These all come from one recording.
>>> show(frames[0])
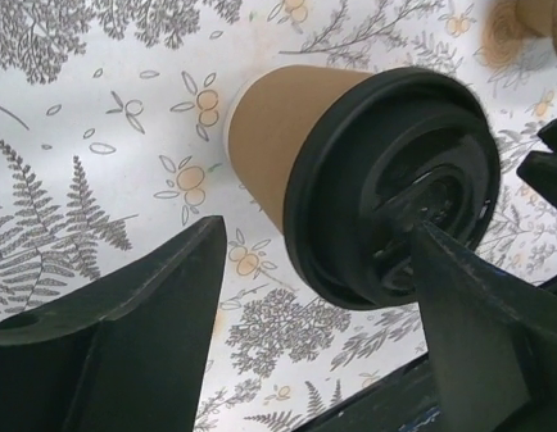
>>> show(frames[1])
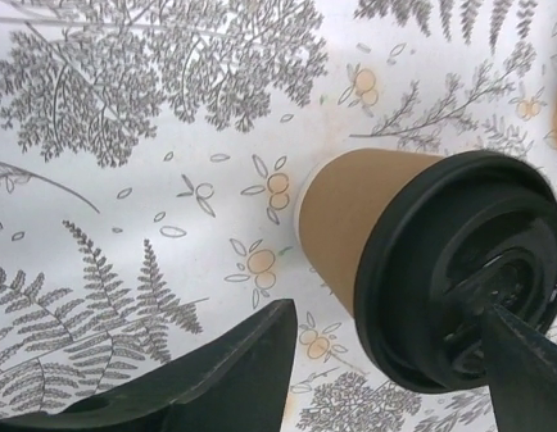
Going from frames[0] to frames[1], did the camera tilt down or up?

Up.

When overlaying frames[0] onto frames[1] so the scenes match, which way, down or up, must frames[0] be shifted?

Down.

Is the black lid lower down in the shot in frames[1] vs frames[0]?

Yes.

